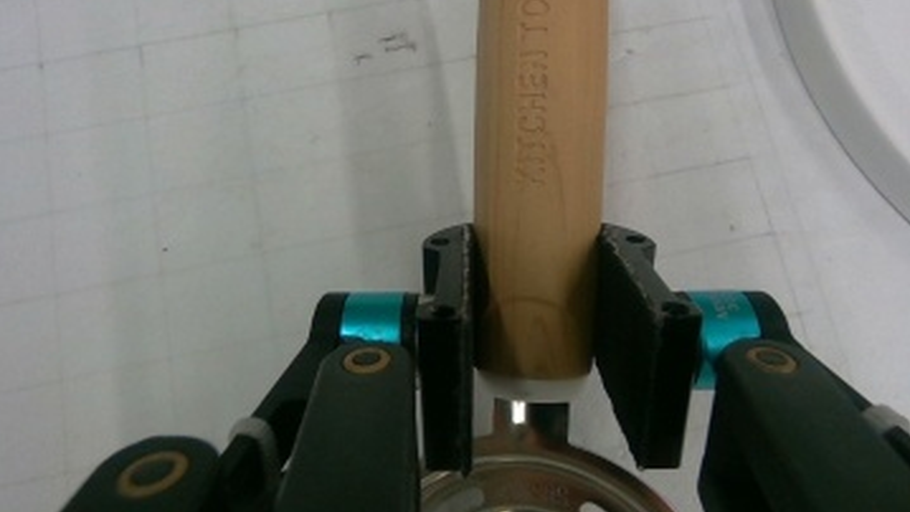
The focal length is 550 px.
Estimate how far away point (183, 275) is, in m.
0.126
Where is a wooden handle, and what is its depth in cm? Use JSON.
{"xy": [541, 39], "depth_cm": 8.6}
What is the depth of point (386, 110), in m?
0.134
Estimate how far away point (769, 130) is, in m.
0.135
